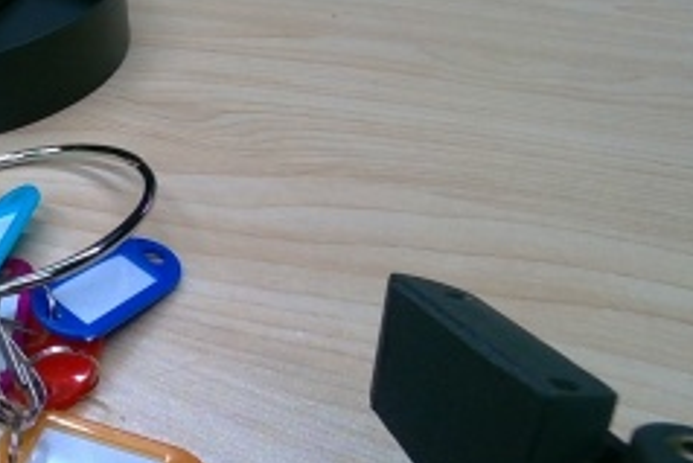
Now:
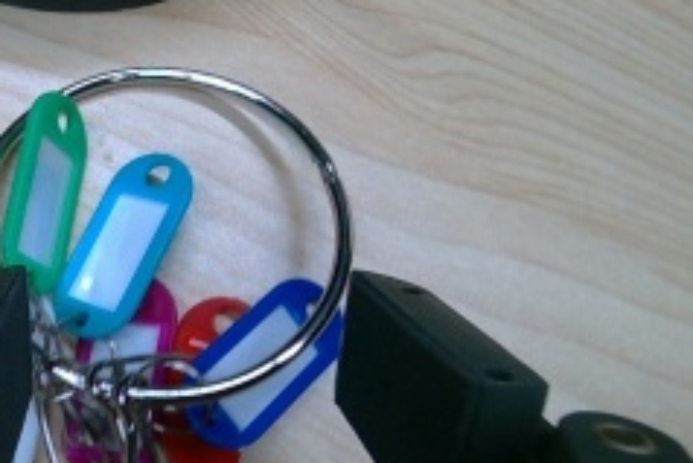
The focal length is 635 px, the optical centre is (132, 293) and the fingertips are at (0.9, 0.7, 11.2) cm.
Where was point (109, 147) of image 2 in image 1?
out of view
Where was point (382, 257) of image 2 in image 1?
[208, 225]
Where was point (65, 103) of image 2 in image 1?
out of view
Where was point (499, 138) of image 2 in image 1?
[285, 146]
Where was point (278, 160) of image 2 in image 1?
[114, 187]
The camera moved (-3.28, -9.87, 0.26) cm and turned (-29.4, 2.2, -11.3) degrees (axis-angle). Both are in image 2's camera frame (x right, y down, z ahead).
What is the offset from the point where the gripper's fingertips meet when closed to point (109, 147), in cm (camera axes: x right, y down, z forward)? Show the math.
Same point in image 1: out of view, so can't triangulate
Depth ≈ 16.0 cm
Right of the camera = (x - centre x) * depth / focal length = (109 - 132) * 16.0 / 635 = -0.6 cm
Down from the camera = (y - centre y) * depth / focal length = (147 - 293) * 16.0 / 635 = -3.7 cm
From the fingertips = (right, down, depth) - fingertips = (-0.6, -3.7, 16.0) - (0.9, 0.7, 11.2) = (-1.5, -4.4, 4.8) cm
Between the fingers? no
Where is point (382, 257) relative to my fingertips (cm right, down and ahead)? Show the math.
Same point in image 1: (208, 225)
Lens distortion: small
With the camera's turn undone = (208, 225) rotated by (29.4, -2.2, 11.3) degrees = (248, -137)
Disparity in y = -137 - 257 = -394 px
Pixels from centre = -137 - 293 = -430 px
Depth = (focal length * move down - pixels from centre * move ahead) / disparity = (635 * (-9.87) - (-430) * 0.26) / (-394) = (-6267.45 - (-111.8)) / (-394) = -6155.65 / (-394) = 15.6 cm
Right of the camera = (x - centre x) * depth / focal length = (382 - 132) * 15.6 / 635 = 6.1 cm
Down from the camera = (y - centre y) * depth / focal length = (257 - 293) * 15.6 / 635 = -0.9 cm
From the fingertips = (right, down, depth) - fingertips = (6.1, -0.9, 15.6) - (0.9, 0.7, 11.2) = (5.2, -1.6, 4.4) cm
Between the fingers? no
